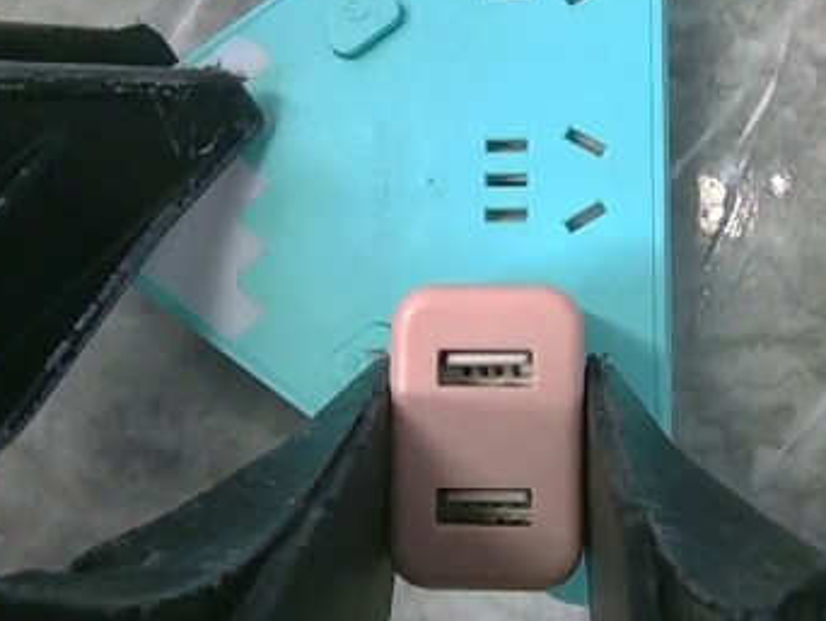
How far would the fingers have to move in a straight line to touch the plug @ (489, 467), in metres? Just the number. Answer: 0.023
